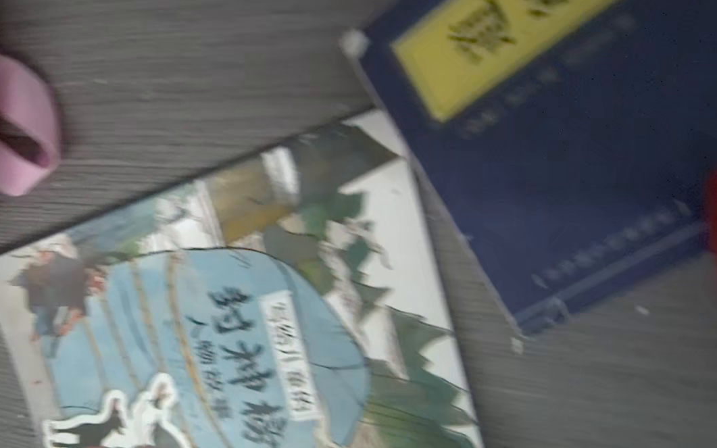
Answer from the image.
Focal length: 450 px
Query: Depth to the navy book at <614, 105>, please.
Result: Somewhere near 18.9cm.
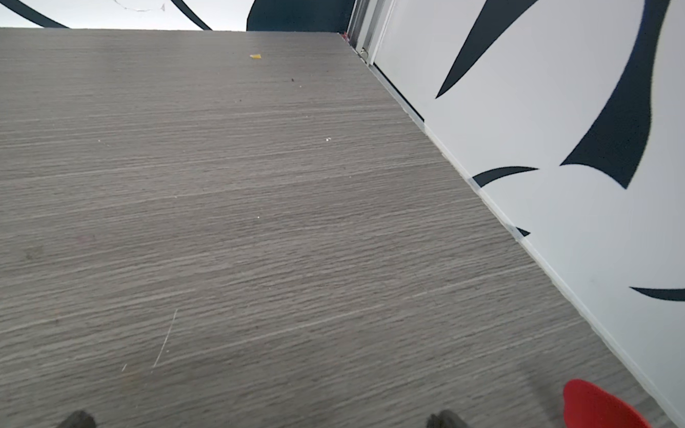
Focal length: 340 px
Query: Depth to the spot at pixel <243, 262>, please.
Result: Somewhere near 19.0cm.
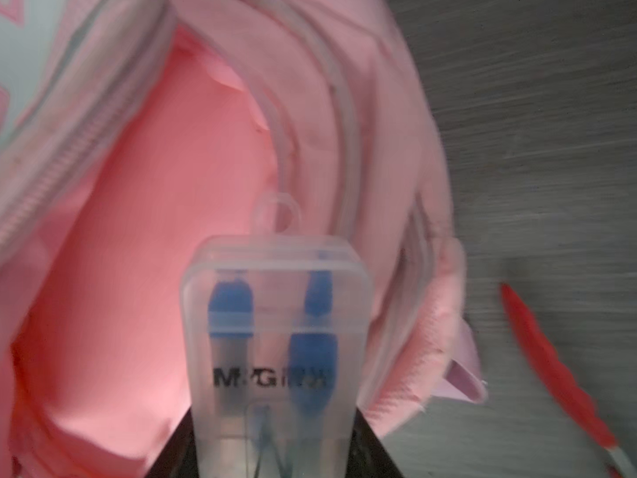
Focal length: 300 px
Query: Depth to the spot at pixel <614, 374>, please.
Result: Somewhere near 19.4cm.
